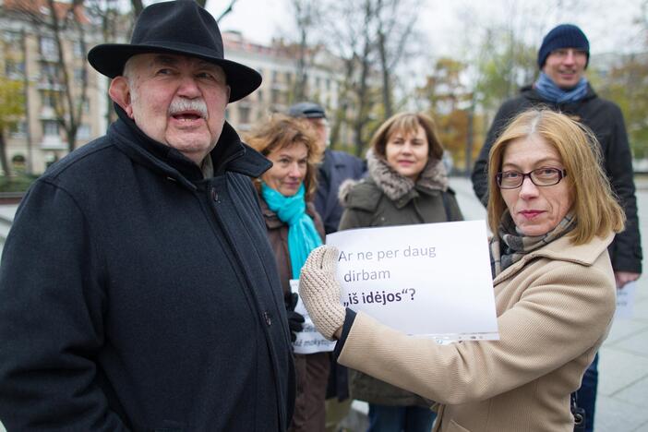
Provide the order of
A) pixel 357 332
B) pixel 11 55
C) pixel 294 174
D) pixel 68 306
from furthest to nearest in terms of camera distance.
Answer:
pixel 11 55 → pixel 294 174 → pixel 357 332 → pixel 68 306

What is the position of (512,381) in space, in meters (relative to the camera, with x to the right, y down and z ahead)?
(0.57, 0.50, 1.45)

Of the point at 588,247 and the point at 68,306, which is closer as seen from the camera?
the point at 68,306

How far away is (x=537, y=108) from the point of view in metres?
1.98

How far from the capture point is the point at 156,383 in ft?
4.67

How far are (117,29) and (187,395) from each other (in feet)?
42.9

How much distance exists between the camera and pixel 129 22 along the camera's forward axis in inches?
461

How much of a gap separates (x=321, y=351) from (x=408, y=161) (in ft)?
4.53

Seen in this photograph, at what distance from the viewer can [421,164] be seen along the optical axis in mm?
3281

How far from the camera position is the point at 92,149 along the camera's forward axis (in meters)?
1.48

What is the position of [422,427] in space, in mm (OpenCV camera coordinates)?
(606, 1305, 2969)

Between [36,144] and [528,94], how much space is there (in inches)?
2174

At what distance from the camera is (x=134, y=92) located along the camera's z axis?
1583 mm

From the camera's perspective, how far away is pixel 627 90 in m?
29.5

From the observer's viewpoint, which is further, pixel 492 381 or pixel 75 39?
pixel 75 39

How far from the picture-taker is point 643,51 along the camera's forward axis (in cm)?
2473

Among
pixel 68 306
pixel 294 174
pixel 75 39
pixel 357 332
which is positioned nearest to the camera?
pixel 68 306

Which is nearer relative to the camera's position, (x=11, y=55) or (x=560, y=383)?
(x=560, y=383)

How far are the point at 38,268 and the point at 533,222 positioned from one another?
1.53m

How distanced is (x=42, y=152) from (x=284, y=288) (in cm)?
5520

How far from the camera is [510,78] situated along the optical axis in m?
29.4

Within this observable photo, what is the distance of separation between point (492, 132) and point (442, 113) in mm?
40557

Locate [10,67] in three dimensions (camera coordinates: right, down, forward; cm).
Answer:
(-971, -459, 1494)
